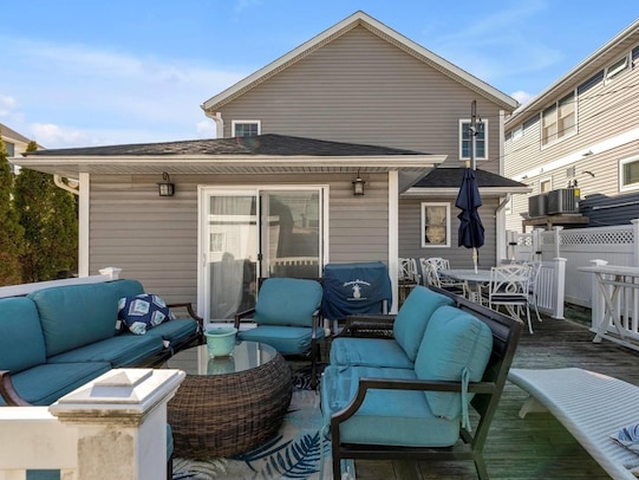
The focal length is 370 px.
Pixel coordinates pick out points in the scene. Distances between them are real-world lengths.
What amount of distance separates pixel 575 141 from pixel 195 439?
12.6 m

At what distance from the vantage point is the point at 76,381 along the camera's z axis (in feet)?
9.06

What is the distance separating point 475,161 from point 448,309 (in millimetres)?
8035

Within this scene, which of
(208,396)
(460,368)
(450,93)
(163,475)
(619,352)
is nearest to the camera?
(163,475)

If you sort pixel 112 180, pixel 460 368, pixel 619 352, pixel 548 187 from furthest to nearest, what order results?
pixel 548 187
pixel 112 180
pixel 619 352
pixel 460 368

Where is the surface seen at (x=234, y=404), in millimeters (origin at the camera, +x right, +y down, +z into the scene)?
(-550, 1076, 2443)

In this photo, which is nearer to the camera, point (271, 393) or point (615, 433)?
point (615, 433)

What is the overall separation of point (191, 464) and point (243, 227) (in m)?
3.43

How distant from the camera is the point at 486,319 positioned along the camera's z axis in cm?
228

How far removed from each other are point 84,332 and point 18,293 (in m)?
0.62

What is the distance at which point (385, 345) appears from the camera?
313 centimetres

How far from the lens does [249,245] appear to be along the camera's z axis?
542 centimetres

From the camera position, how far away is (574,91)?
1061cm

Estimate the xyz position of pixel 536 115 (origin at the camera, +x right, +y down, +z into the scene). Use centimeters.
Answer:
(776, -445, 1278)

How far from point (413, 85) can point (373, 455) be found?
9381 millimetres

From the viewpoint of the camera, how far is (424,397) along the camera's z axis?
2132 millimetres

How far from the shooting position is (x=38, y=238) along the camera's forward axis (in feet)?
29.0

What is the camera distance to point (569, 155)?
10.9 meters

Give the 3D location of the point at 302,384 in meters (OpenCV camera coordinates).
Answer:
(-0.16, 1.43, 3.66)

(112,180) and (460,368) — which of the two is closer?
(460,368)

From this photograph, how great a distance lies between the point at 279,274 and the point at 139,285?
1781 mm

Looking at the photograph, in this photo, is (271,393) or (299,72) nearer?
(271,393)

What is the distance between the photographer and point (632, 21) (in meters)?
7.93
